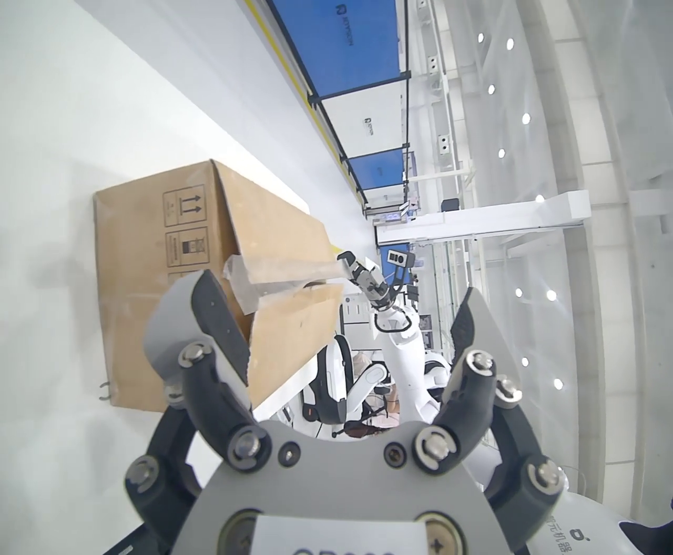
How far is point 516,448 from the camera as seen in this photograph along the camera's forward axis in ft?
0.213

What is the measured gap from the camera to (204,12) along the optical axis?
1267 millimetres

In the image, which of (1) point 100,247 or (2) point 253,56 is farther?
(2) point 253,56

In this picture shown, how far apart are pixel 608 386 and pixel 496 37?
7027 mm

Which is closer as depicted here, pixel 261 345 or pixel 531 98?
pixel 261 345

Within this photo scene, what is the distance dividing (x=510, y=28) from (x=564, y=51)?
135.6 cm

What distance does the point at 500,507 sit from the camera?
0.182 feet

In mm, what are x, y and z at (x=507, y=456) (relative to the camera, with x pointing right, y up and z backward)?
(45, -50, -66)

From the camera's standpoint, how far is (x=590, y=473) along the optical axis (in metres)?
4.049

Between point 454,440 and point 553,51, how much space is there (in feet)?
21.406

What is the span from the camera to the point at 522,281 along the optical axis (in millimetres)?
5557

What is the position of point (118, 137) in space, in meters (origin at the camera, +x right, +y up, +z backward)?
(-0.271, 0.169, -0.284)

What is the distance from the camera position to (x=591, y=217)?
3.932 meters

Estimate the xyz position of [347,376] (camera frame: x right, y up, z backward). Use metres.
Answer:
(0.040, -0.858, -2.183)

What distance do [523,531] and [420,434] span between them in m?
0.031

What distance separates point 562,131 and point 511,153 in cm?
107.9

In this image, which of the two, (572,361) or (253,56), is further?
(572,361)

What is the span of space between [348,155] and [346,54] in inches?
66.59

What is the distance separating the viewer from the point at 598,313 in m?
3.980

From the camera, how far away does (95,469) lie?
0.233 meters

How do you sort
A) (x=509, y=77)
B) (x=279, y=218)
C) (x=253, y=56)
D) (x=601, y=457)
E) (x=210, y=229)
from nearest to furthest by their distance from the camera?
(x=210, y=229)
(x=279, y=218)
(x=253, y=56)
(x=601, y=457)
(x=509, y=77)

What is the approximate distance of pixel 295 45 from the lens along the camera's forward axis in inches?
84.02

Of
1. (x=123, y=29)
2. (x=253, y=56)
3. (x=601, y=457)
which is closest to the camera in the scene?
(x=123, y=29)
